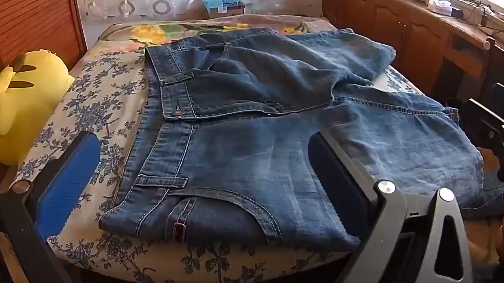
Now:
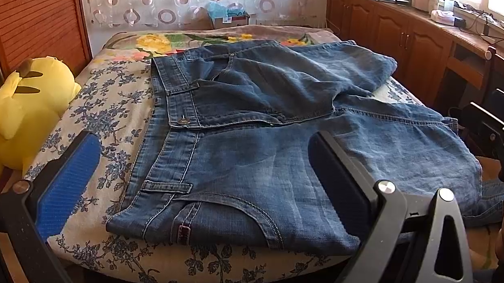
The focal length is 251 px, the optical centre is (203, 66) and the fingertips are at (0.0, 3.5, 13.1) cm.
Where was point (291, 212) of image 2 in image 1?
[291, 207]
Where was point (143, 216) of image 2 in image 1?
[136, 213]
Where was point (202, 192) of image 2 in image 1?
[198, 186]
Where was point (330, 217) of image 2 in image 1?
[331, 211]
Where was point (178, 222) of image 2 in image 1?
[172, 219]
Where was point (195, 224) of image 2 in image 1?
[191, 222]
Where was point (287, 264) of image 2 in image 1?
[287, 261]
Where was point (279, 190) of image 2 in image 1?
[278, 183]
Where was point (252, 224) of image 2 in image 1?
[250, 220]
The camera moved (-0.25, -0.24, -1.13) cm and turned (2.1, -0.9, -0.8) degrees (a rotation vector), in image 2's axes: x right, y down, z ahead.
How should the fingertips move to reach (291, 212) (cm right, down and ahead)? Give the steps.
In image 1: (291, 207)
Lens distortion: too large to triangulate
Depth by eye ≈ 17.8 cm
Right of the camera ≈ 7.6 cm
Down from the camera ≈ 12.5 cm
From the fingertips = (right, down, depth) - fingertips = (7.6, 12.5, 17.8) - (0.0, 3.5, 13.1) = (7.6, 9.0, 4.7) cm
Would closing now pinch that exact spot? no
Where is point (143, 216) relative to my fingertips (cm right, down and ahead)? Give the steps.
In image 1: (136, 213)
Lens distortion: too large to triangulate
Depth by eye ≈ 19.5 cm
Right of the camera ≈ -5.5 cm
Down from the camera ≈ 13.8 cm
From the fingertips = (right, down, depth) - fingertips = (-5.5, 13.8, 19.5) - (0.0, 3.5, 13.1) = (-5.5, 10.3, 6.4) cm
Would closing now pinch that exact spot? no
